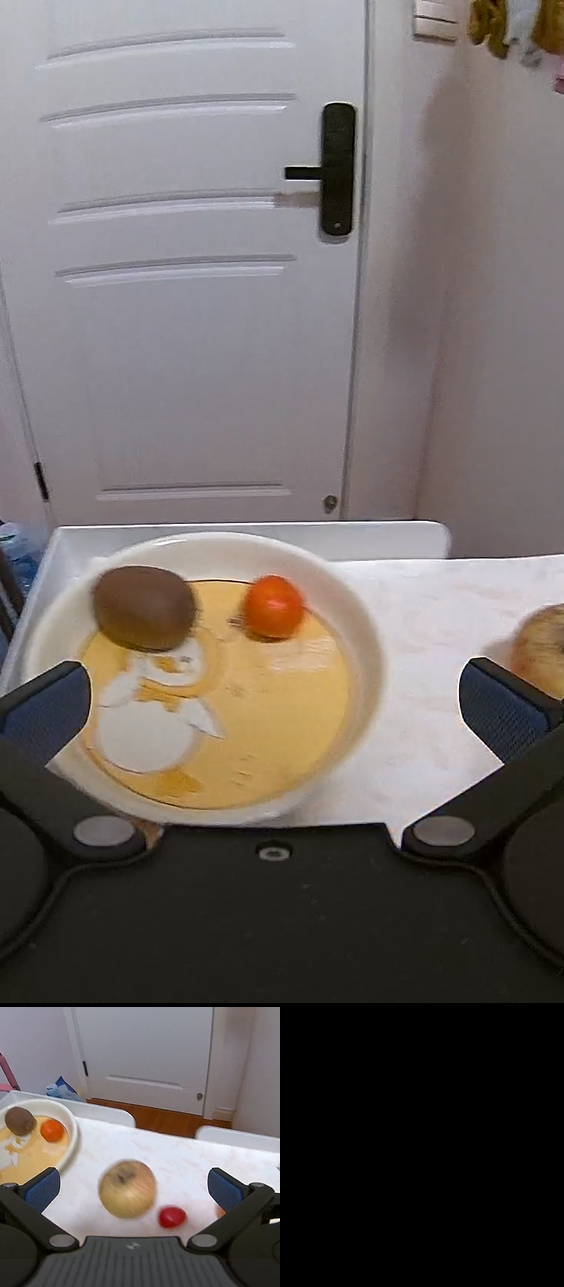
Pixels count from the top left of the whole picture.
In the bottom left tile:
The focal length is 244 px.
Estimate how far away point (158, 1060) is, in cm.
132.6
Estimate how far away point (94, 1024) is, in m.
1.299
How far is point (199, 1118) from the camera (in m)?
1.483
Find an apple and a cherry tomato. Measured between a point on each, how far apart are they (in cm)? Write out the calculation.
Apple: at (127, 1188), depth ≈ 26.6 cm
Cherry tomato: at (171, 1217), depth ≈ 26.9 cm
Gap across the image ≈ 6.6 cm
Depth gap = 26.9 - 26.6 = 0.3 cm
Distance = √(gap across the image² + depth gap²) = √(6.6² + 0.3²) = 6.6 cm
